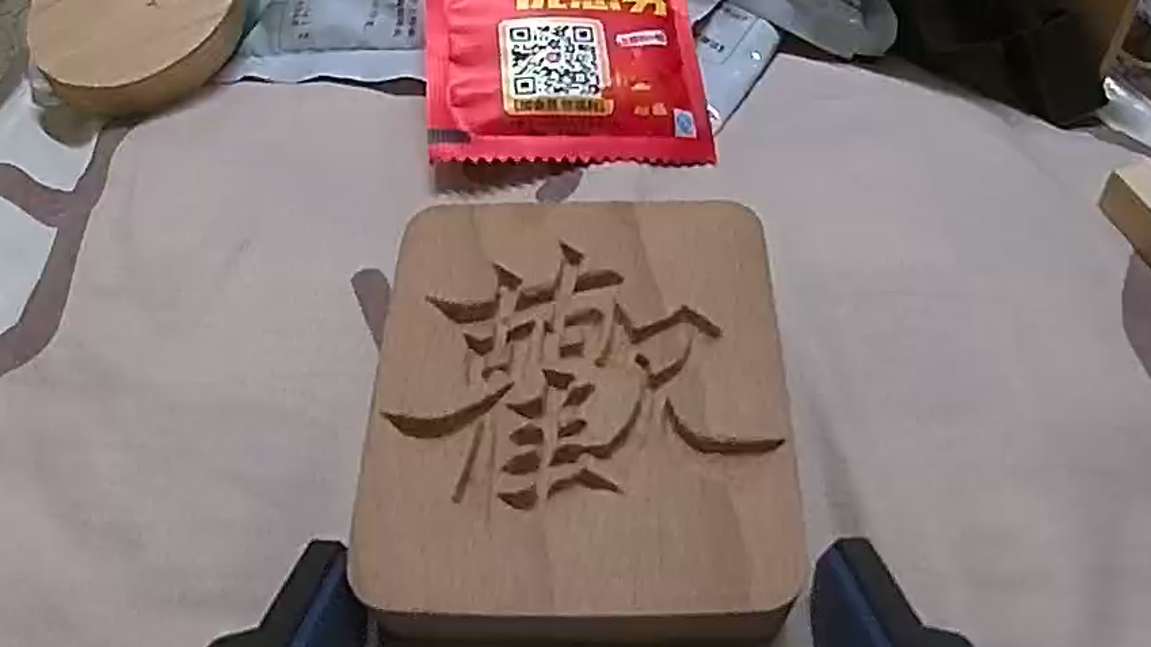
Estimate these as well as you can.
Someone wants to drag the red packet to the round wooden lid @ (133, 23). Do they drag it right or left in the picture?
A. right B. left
B. left

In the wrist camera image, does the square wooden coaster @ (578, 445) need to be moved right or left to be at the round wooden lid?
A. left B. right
A. left

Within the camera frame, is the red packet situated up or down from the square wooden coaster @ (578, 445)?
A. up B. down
A. up

